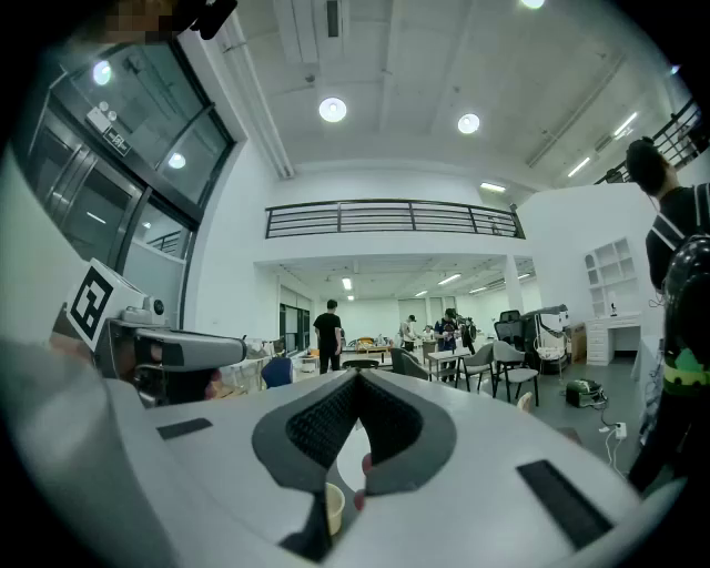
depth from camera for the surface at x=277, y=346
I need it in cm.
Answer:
I'd say 249.5 cm.
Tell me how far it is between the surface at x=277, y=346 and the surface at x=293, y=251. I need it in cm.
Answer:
Looks like 178.7 cm.
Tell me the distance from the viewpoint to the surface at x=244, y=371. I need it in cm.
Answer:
The surface at x=244, y=371 sits about 205.6 cm away.
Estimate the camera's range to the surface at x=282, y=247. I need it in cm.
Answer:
Looks like 316.0 cm.
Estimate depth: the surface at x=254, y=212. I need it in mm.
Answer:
It's roughly 3062 mm from the lens.
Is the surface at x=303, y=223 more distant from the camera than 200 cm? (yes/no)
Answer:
yes
